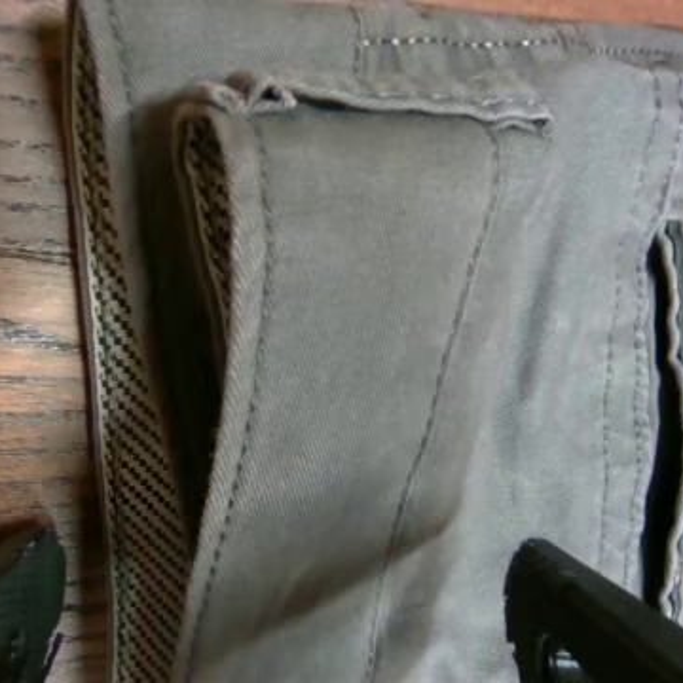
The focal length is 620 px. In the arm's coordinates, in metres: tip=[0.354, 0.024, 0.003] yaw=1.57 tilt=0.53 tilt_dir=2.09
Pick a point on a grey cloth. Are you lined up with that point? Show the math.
Grey cloth: at (471, 158)
Spot straight below the gripper: (280, 561)
Gap right in the picture ≈ 0.017 m
Gap up in the picture ≈ 0.060 m
Picture right, in the arm's axes = (cos(yaw), sin(yaw)) = (cos(1.57), sin(1.57)) = (0.001, 1.000)
Picture up, in the arm's axes = (-sin(yaw), cos(yaw)) = (-1.000, 0.001)
Move = gap right * picture right + gap up * picture up = 0.017 * (0.001, 1.000) + 0.060 * (-1.000, 0.001) = (-0.060, 0.017) m
Target = tip + move = (0.354, 0.024) + (-0.060, 0.017) = (0.294, 0.041) m
Distance to move = sqrt((-0.060)^2 + 0.017^2) = 0.062 m
Lined up (within 0.02 m)? 0.062 >= 0.02, so no
